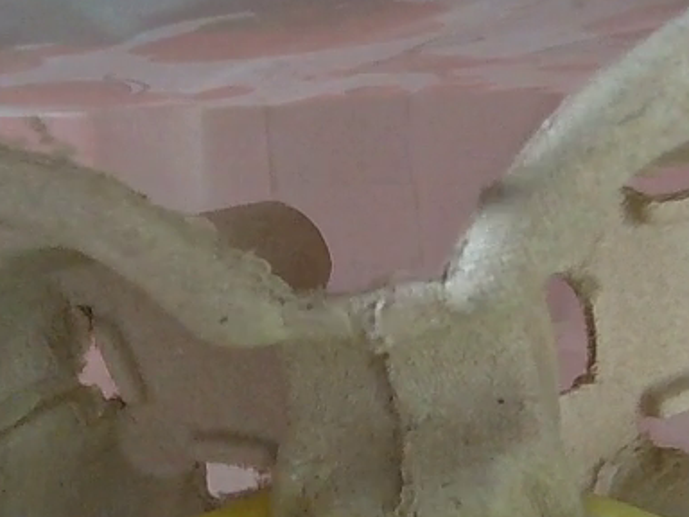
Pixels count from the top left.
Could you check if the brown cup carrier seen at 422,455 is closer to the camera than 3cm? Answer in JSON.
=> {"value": false}
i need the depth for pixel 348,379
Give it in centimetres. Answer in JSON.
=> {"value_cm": 7.3}
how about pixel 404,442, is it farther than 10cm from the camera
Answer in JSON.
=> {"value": false}
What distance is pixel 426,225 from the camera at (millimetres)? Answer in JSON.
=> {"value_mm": 323}
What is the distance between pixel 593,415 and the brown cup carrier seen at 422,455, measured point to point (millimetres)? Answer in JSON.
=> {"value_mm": 57}
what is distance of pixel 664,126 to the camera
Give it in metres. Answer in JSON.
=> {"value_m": 0.068}
